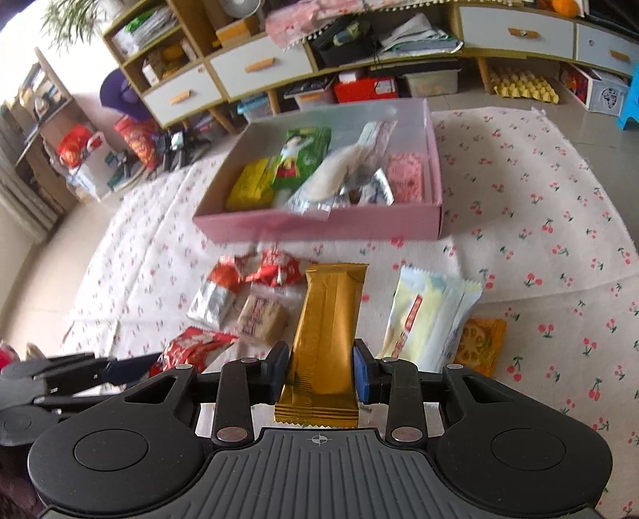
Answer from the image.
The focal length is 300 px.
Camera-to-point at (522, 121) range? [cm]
28.6 cm
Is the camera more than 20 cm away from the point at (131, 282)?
Yes
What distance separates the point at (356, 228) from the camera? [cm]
25.9 cm
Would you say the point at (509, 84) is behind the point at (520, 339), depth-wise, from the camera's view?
Yes
